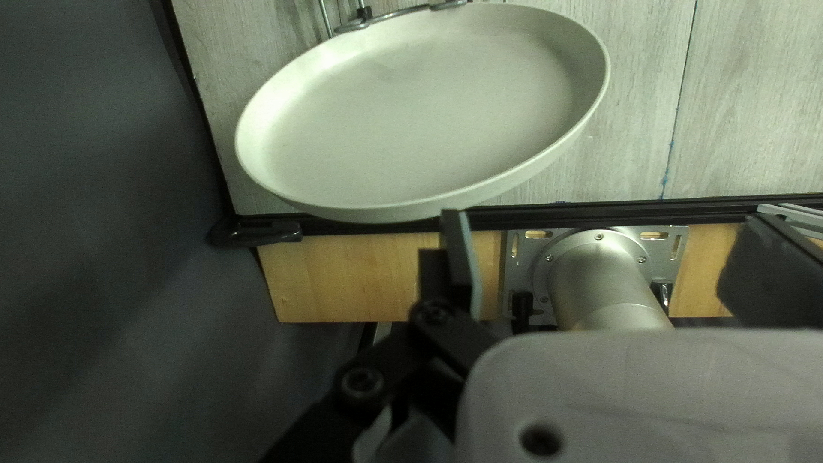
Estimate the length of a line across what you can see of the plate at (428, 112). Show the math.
Actual span ≈ 23.8 cm
Edges: (243, 168), (609, 59)
Span in pixels = √((609 - 243)² + (168 - 59)²) = 382 px
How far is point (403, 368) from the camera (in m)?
0.099
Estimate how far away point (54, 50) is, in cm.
35.2
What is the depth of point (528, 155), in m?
0.266
